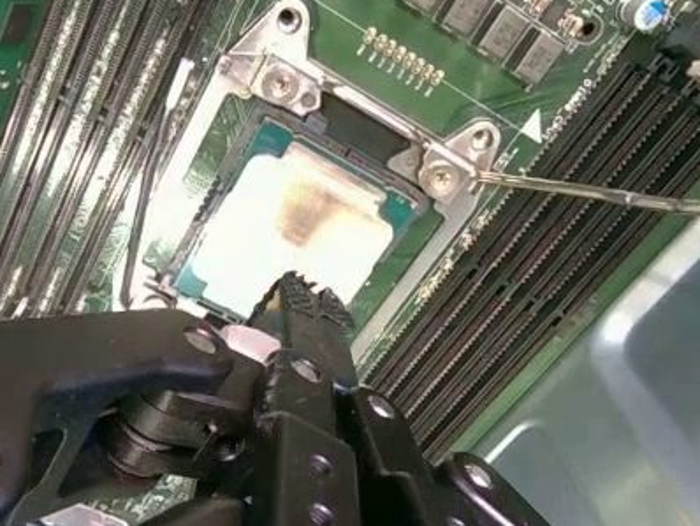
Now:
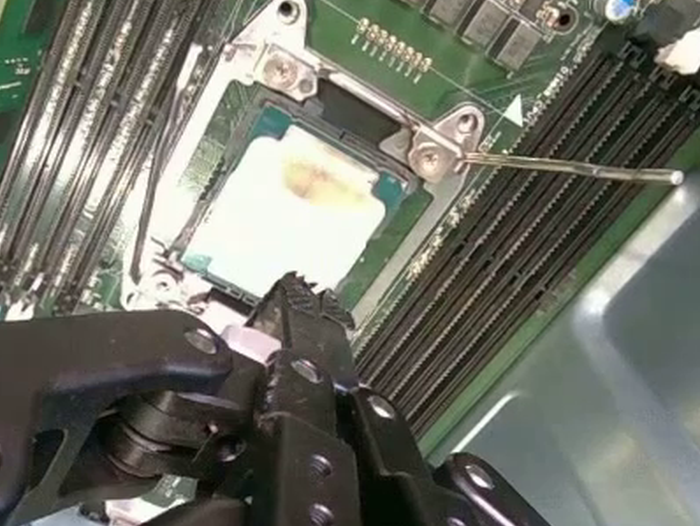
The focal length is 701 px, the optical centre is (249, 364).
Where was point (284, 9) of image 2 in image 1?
[284, 17]
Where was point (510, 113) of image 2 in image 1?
[528, 129]
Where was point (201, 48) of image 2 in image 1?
[193, 61]
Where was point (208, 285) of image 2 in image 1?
[203, 311]
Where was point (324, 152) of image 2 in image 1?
[327, 170]
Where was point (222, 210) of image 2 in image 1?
[218, 231]
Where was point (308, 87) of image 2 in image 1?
[311, 101]
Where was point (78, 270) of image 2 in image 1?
[64, 294]
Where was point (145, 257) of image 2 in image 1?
[135, 281]
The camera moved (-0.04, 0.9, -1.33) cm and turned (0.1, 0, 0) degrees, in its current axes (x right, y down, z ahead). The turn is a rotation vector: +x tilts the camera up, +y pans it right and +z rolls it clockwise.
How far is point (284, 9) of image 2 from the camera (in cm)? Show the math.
Same point in image 1: (284, 17)
Lens distortion: small
Corrected for the turn = (284, 17) rotated by (-0.1, 0, 0) degrees = (284, 19)
Shift in y = 19 - 9 = 10 px
Pixels from centre = 19 - 364 = -345 px
Depth = (focal length * move down - pixels from centre * move ahead) / shift = (701 * 0.9 - (-345) * (-1.33)) / 10 = (630.9 - 458.85) / 10 = 172.05 / 10 = 17.2 cm
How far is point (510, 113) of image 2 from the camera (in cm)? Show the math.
Same point in image 1: (528, 129)
Lens distortion: small
Corrected for the turn = (528, 129) rotated by (-0.1, 0, 0) degrees = (528, 130)
Shift in x = 528 - 510 = 18 px
Pixels from centre = 528 - 249 = 279 px
Depth = (focal length * move right - pixels from centre * move ahead) / shift = (701 * (-0.04) - 279 * (-1.33)) / 18 = (-28.04 - (-371.07)) / 18 = 343.03 / 18 = 19.1 cm
